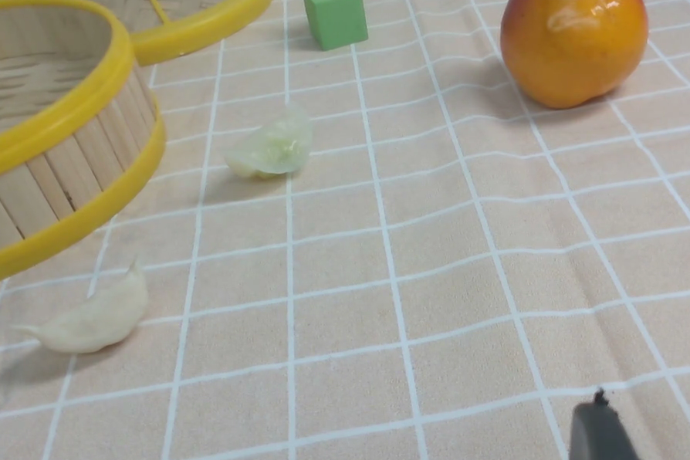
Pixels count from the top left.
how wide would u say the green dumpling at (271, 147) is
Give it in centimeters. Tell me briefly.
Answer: The green dumpling at (271, 147) is approximately 3.3 cm in width.
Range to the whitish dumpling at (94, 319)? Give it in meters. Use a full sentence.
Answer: Looking through the camera, the whitish dumpling at (94, 319) is about 0.301 m away.
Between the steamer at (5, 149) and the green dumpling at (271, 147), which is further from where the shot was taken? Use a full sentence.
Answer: Checking the green dumpling at (271, 147) against the steamer at (5, 149), the farther from the camera turns out to be the green dumpling.
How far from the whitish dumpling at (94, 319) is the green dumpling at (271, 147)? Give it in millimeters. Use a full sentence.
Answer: A string stretched from the green dumpling at (271, 147) to the whitish dumpling at (94, 319) would measure 144 mm.
